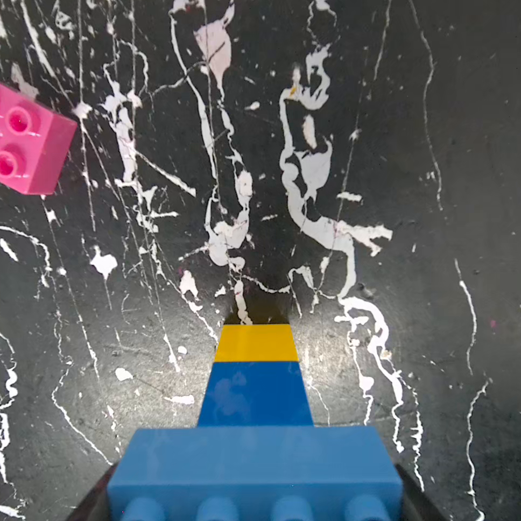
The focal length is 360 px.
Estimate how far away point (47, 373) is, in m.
0.170
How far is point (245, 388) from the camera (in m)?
0.117
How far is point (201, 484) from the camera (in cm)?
7.0
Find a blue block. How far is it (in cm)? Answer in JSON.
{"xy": [245, 507], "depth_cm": 7.1}
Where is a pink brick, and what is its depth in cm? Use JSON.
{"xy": [12, 140], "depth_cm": 13.3}
